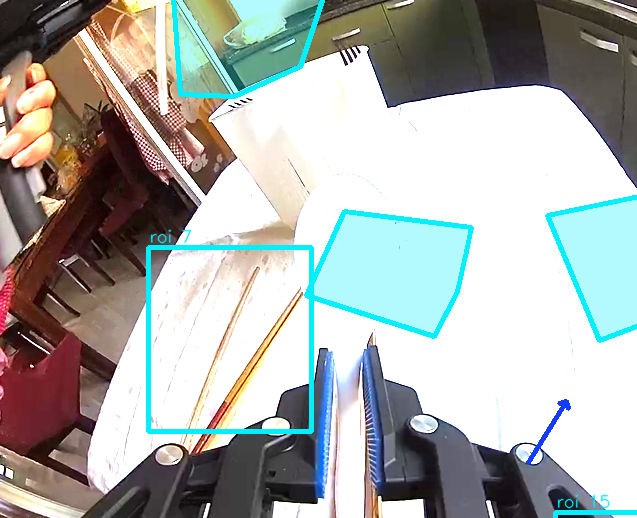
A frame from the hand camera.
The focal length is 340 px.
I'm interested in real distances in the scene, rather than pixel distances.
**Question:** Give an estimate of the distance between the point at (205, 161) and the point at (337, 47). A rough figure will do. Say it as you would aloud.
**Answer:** ninety-three centimetres

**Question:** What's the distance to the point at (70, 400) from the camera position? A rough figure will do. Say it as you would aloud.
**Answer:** ninety-seven centimetres

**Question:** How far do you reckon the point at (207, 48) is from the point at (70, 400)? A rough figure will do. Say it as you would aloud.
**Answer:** one hundred seventy-seven centimetres

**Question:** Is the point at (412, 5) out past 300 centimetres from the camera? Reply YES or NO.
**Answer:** NO

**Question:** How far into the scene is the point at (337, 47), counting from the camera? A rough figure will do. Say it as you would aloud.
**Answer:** one hundred fifty-eight centimetres

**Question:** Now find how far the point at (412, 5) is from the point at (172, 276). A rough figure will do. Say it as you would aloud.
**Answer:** one hundred seventy-four centimetres

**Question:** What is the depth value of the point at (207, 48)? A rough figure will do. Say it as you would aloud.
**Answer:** one hundred fifty-two centimetres

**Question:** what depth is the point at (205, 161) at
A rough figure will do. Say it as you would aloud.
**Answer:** one hundred thirty-nine centimetres

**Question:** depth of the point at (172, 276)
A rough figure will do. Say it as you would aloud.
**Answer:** forty-five centimetres

